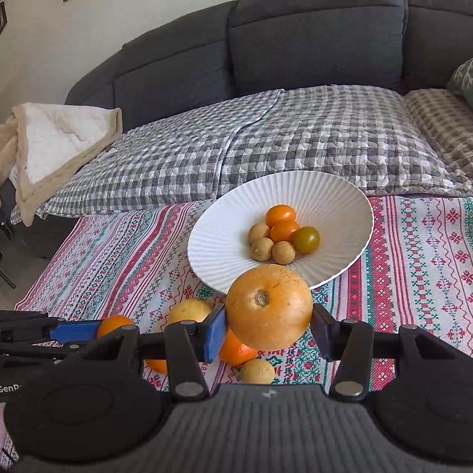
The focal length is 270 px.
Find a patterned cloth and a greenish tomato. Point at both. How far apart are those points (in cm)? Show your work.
Patterned cloth: at (427, 270), depth ≈ 24.0 cm
Greenish tomato: at (306, 240), depth ≈ 27.9 cm
Difference across the image ≈ 12.5 cm
Depth difference = 27.9 − 24.0 = 3.9 cm
Distance = √(difference across the image² + depth difference²) = √(12.5² + 3.9²) = 13.1 cm
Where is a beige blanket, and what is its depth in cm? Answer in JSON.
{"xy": [51, 136], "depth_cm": 89.9}
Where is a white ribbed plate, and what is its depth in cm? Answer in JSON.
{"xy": [326, 202], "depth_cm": 32.6}
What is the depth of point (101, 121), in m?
0.940
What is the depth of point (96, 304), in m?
0.326
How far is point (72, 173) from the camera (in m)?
0.804
